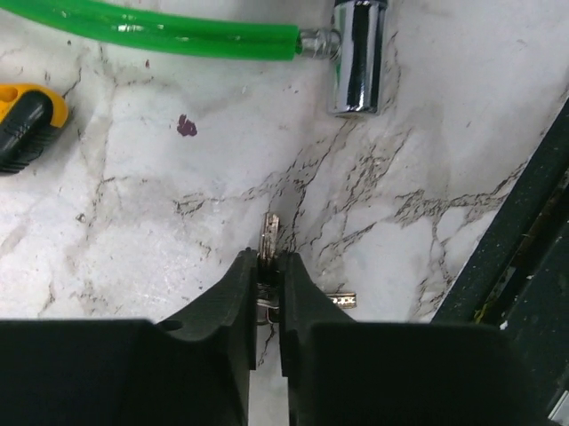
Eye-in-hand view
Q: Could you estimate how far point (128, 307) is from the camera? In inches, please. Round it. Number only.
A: 6
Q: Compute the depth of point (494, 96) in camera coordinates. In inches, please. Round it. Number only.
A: 6
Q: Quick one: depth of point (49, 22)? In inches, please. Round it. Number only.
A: 4
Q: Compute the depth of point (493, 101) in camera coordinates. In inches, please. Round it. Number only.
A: 6
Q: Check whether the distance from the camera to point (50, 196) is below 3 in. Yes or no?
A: No
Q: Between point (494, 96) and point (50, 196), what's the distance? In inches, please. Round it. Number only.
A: 8
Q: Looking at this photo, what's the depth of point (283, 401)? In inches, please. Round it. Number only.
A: 6
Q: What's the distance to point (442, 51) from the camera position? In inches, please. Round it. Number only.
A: 6
